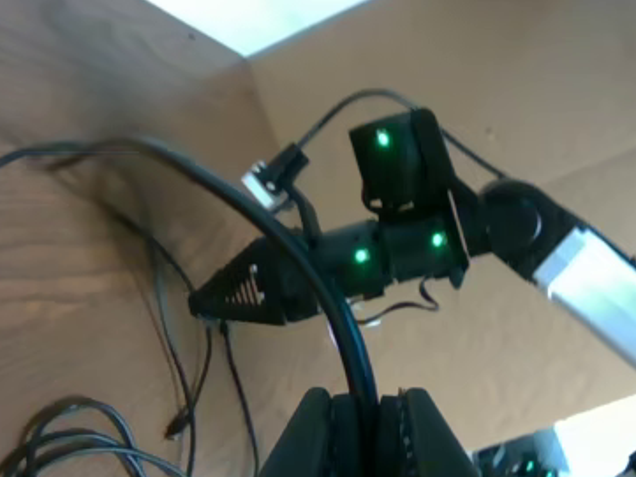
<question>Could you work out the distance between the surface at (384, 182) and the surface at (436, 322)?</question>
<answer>64.8 centimetres</answer>
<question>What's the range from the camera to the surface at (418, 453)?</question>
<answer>7.0 centimetres</answer>
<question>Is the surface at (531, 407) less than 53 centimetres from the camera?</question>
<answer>no</answer>
